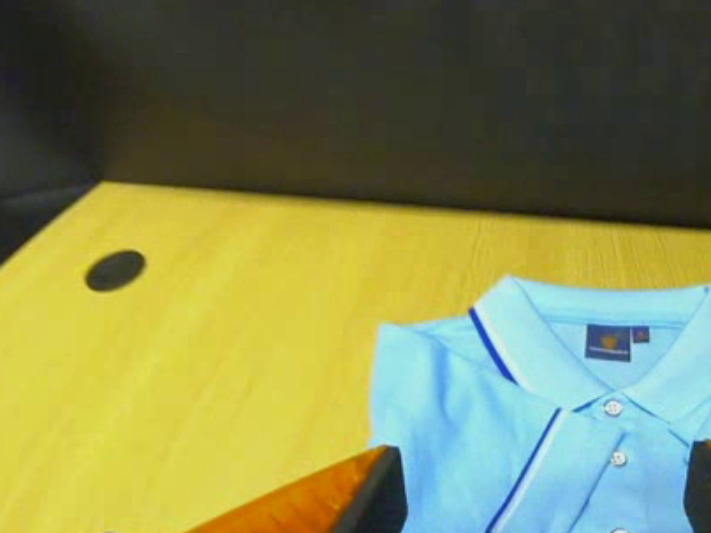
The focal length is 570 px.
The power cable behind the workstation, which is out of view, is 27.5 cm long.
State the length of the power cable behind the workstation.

The power cable behind the workstation is 27.5 cm long.

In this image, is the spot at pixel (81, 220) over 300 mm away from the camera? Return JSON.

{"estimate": true}

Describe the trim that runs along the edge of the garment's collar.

Dark blue and white stripes

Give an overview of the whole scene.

A light blue collared shirt lies folded on a yellow wood-toned table with a round black spot on its left side. A dark surface fills the background behind the table. Orange and black gripper parts poke in at the bottom, with another dark piece at the right edge.

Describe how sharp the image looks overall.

Rather soft and slightly blurry

